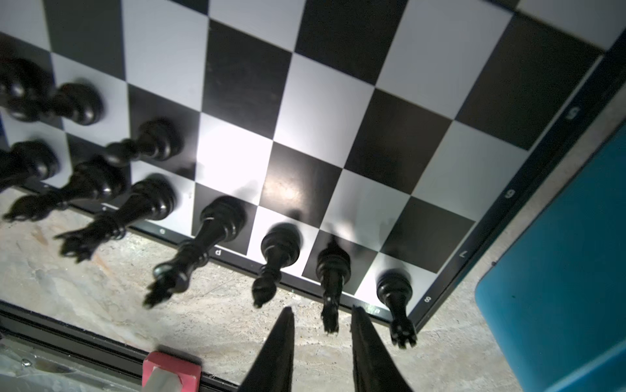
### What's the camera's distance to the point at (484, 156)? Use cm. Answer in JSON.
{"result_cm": 8.6}

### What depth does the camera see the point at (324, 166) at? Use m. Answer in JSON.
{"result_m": 0.095}

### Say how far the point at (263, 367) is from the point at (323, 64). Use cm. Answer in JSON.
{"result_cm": 9.3}

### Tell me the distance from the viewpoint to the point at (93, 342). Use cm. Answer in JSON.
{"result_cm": 20.5}

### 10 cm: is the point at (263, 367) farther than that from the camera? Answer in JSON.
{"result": false}

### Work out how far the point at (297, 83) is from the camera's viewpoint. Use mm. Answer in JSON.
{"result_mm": 83}

